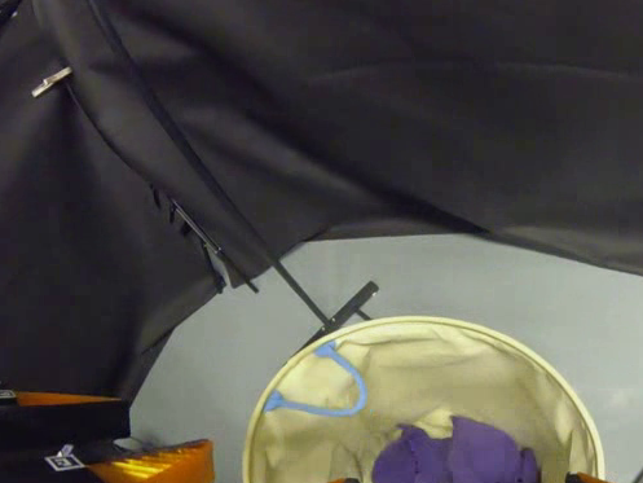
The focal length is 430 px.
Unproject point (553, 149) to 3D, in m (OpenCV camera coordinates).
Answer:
(0.412, -0.212, 0.672)

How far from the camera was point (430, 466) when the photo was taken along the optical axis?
0.44m

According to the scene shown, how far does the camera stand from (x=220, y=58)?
0.77 m

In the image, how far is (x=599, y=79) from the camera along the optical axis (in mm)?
512

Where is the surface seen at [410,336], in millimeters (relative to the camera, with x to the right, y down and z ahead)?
(84, 102, 380)

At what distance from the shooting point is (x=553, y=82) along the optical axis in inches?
21.99

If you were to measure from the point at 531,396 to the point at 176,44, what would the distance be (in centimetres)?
96.1

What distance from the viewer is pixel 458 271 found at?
3.049ft

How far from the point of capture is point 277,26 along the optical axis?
2.149ft

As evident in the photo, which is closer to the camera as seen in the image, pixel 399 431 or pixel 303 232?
pixel 399 431

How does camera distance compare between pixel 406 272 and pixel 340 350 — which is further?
pixel 406 272

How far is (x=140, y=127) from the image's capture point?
3.199ft

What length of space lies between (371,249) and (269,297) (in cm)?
30.8

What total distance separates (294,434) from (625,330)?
0.75m

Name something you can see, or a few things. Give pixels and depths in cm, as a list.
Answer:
- laundry hamper [268, 451]: 39.1 cm

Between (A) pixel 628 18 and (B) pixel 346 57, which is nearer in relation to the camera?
(A) pixel 628 18

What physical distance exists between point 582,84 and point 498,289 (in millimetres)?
543

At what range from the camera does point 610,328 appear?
2.353 ft
